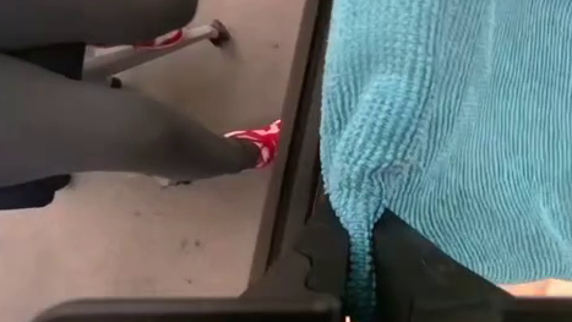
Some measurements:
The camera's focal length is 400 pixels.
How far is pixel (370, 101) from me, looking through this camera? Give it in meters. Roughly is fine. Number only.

0.09

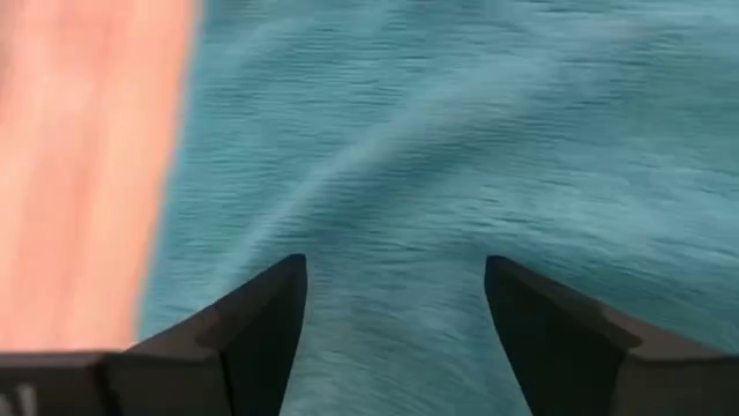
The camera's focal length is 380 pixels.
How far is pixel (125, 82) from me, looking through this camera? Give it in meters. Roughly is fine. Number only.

0.14

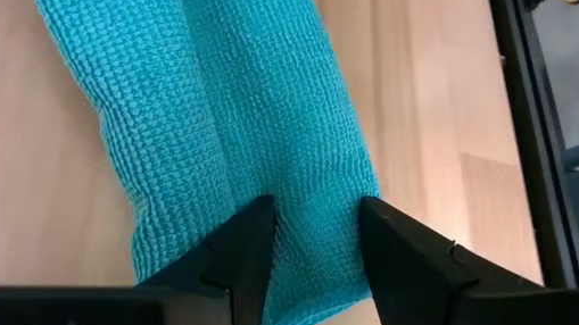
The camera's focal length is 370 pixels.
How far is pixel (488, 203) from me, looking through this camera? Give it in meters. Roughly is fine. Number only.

0.16

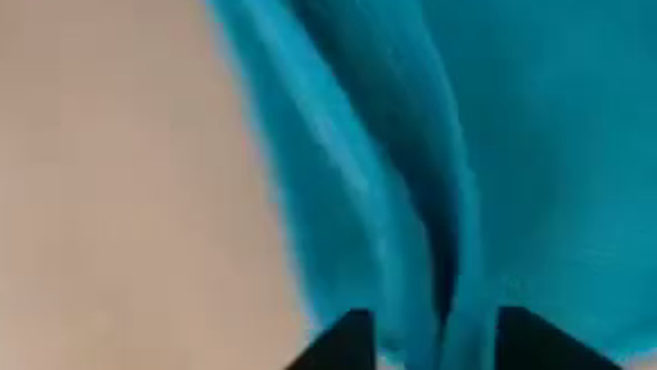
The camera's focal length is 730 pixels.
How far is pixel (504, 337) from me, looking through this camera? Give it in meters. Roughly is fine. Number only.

0.09

